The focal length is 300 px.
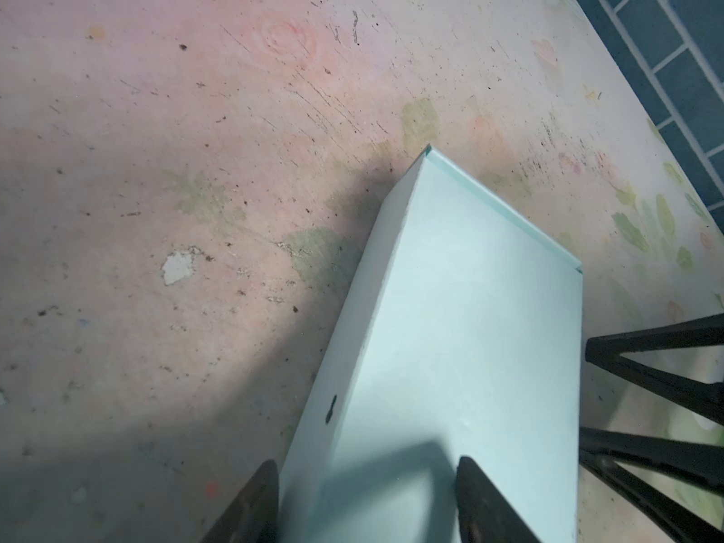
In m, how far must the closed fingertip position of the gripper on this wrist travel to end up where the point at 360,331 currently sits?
0.04

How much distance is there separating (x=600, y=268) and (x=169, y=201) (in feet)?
0.97

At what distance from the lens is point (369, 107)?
197mm

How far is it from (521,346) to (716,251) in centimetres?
41.3

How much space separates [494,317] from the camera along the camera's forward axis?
4.83 inches

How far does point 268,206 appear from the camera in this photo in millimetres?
147

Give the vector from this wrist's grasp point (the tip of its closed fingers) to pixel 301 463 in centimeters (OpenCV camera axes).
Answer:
(-2.0, 0.0, 0.5)

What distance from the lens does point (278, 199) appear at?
150mm

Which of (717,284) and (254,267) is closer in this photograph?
(254,267)

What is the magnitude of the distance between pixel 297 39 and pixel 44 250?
163 mm

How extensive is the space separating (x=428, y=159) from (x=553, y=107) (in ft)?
0.78

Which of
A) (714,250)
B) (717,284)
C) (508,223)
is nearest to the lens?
(508,223)

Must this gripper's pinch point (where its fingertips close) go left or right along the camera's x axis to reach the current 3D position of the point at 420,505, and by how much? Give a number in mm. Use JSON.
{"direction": "right", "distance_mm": 17}

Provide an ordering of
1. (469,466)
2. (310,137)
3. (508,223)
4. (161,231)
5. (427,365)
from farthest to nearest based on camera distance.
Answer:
(310,137)
(508,223)
(161,231)
(427,365)
(469,466)

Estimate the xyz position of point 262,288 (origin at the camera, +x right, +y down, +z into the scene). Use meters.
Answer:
(-0.043, 0.008, 0.133)

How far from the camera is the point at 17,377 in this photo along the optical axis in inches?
3.70

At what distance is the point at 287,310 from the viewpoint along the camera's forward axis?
0.13 metres

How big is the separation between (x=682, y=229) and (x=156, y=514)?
490 mm

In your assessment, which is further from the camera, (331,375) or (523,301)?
(523,301)

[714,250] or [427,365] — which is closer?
[427,365]

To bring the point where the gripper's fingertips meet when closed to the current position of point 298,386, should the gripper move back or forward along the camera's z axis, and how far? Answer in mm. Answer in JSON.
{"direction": "forward", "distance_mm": 35}

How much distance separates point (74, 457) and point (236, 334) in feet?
0.19

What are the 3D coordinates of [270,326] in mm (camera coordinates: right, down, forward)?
(-39, 22, 128)

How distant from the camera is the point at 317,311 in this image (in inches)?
5.46

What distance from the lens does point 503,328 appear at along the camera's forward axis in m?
0.12

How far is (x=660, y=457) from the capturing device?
0.11 m

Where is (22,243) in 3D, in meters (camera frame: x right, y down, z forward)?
(-0.117, -0.009, 0.107)
